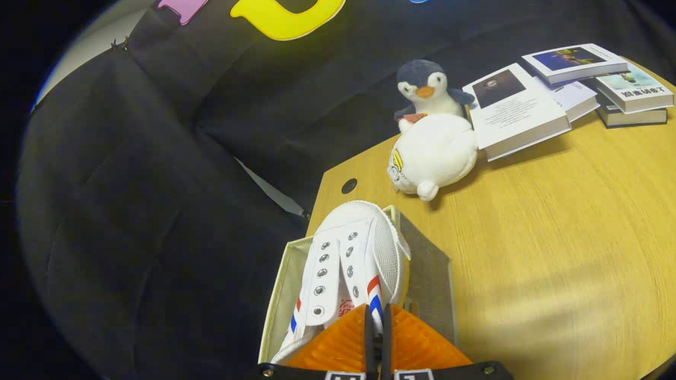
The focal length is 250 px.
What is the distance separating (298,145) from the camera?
3.012 feet

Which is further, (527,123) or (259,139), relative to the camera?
(259,139)

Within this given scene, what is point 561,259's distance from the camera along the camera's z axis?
21.8 cm

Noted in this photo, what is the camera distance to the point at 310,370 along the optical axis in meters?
0.066

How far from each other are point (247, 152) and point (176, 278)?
0.617 m

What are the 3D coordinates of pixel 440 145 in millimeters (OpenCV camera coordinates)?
(174, -91, 397)

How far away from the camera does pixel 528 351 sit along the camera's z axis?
6.88 inches

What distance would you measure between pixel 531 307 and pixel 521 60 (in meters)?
0.653

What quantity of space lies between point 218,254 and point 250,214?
223 mm

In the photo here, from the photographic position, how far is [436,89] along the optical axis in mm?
432

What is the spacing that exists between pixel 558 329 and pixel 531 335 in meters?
0.039

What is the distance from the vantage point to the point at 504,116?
1.166 feet

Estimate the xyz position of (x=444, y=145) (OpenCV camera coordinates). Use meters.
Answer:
(0.180, -0.091, 0.394)

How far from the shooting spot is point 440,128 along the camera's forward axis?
0.405 meters

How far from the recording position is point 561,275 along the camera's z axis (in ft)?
0.675

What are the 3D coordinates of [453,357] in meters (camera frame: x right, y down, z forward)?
(0.044, 0.079, 0.071)

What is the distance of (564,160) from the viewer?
0.937ft

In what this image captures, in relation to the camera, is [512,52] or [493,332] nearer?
[493,332]

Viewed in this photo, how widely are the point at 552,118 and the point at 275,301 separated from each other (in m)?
0.515

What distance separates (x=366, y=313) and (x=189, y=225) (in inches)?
32.01

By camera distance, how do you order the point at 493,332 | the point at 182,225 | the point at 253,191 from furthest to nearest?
the point at 253,191, the point at 182,225, the point at 493,332

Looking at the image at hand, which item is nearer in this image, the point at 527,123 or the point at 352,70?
the point at 527,123

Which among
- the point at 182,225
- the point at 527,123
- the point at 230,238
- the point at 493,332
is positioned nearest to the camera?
the point at 493,332
